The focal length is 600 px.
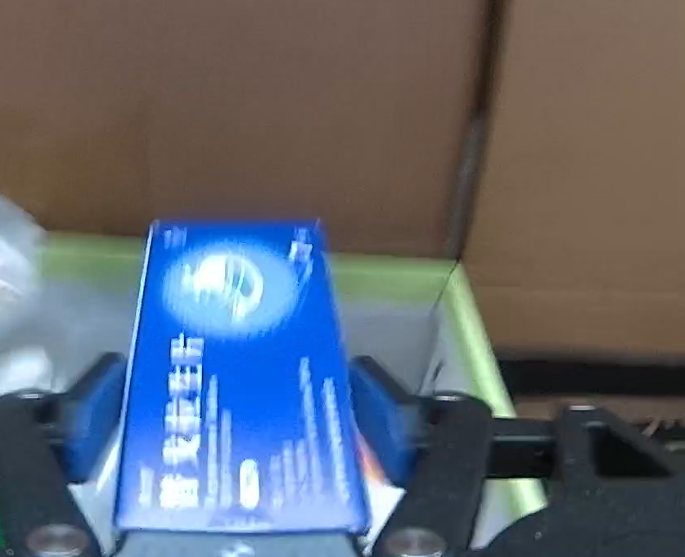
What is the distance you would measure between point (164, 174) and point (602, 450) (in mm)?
167

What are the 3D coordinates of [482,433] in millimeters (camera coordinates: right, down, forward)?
(21, 23, 85)

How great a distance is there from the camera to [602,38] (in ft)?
0.607

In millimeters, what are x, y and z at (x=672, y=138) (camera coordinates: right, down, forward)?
(132, -50, 206)

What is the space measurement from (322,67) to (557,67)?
0.272 feet

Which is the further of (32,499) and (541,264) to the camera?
(541,264)

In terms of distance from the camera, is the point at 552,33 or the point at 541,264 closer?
the point at 552,33

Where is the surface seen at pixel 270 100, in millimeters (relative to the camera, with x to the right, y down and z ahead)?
(-23, -59, 191)

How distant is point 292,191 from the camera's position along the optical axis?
0.685 feet

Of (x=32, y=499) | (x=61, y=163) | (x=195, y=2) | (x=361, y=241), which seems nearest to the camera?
(x=32, y=499)

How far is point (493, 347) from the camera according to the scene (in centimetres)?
24.7

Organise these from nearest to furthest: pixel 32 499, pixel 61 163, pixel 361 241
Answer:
1. pixel 32 499
2. pixel 61 163
3. pixel 361 241

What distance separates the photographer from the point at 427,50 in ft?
0.617

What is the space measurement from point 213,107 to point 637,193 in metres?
0.166

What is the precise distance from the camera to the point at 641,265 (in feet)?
0.768

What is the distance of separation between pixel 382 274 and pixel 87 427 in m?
0.144

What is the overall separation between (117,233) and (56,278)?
0.093 ft

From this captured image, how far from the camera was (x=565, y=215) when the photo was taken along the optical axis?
0.219 metres

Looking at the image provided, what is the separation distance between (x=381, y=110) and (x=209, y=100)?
0.191 ft

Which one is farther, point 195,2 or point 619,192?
point 619,192

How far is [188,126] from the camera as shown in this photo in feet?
0.630

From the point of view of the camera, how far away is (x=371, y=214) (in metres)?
0.217

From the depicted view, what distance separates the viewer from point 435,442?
0.083m
